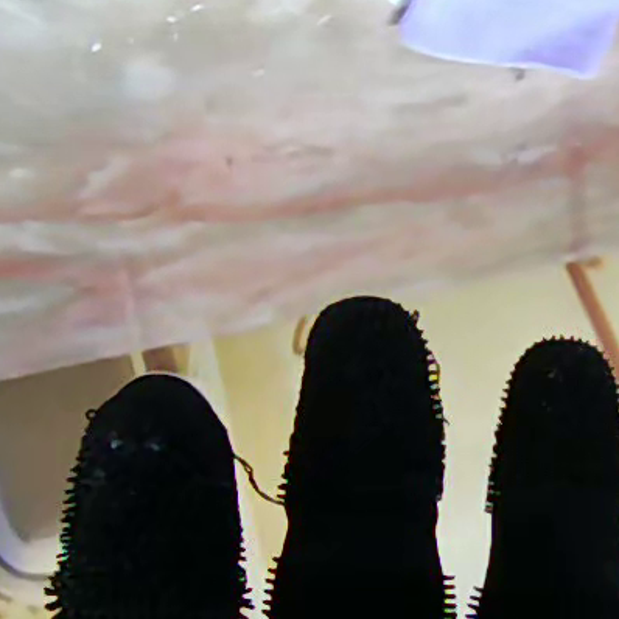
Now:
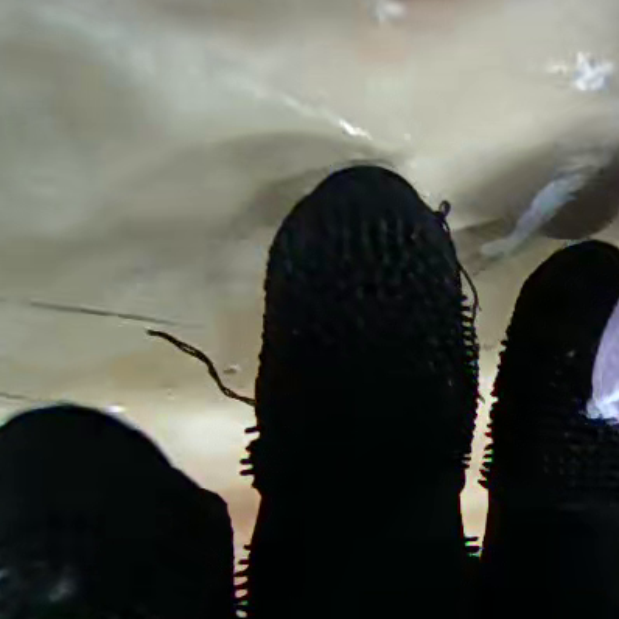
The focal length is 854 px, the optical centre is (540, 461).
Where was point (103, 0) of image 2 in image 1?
out of view
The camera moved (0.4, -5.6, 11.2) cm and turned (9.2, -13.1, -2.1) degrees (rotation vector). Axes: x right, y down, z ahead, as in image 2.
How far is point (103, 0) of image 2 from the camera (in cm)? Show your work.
Match in image 1: out of view, so can't triangulate
Estimated depth ≈ 4.9 cm
